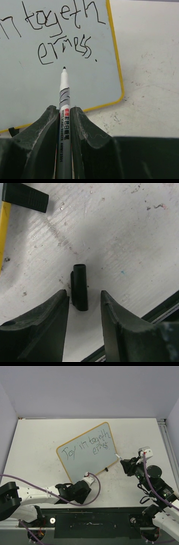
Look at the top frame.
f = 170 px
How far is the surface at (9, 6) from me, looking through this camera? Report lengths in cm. 27.6 centimetres.
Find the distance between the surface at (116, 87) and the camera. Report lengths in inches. 14.6 inches.
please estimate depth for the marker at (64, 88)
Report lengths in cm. 15.8 centimetres.
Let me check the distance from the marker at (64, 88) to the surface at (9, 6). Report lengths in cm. 22.0 centimetres.
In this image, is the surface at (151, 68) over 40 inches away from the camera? No.
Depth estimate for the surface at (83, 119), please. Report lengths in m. 0.103 metres.
